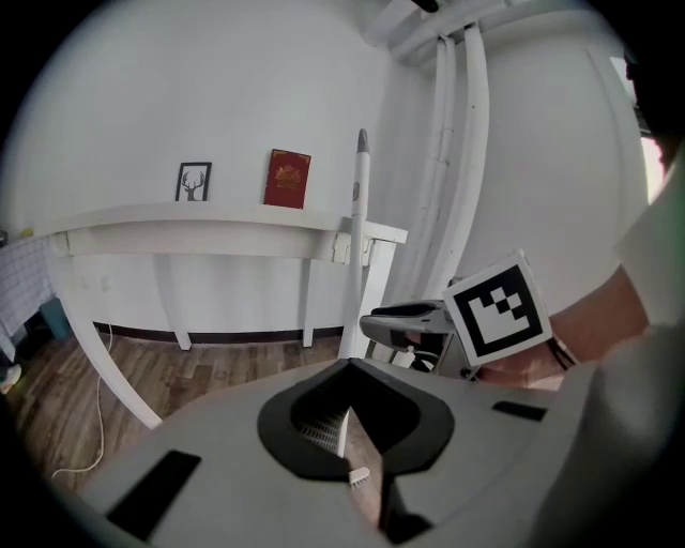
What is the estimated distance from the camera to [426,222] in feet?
1.96

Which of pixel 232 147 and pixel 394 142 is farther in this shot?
pixel 394 142

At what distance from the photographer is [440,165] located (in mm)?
509

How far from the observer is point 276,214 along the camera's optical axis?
18.2 centimetres

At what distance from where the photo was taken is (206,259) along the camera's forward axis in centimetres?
60.4

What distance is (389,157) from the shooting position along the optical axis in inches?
30.07

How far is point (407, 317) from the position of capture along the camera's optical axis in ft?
0.55

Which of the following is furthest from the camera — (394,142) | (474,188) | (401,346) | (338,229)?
(394,142)

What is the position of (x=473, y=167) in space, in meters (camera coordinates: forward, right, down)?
(0.404, 0.440, -0.373)

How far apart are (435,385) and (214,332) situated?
105.0cm

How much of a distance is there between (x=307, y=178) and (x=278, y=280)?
51.0 cm

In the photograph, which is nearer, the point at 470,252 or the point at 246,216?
the point at 246,216

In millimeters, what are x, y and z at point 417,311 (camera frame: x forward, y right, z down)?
(199, 96, 47)

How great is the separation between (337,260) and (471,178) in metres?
0.56

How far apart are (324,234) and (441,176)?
23.39 inches

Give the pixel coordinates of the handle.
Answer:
[355,257]

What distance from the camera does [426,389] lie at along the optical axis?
6.4cm

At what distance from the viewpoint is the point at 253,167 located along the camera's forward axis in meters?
0.56
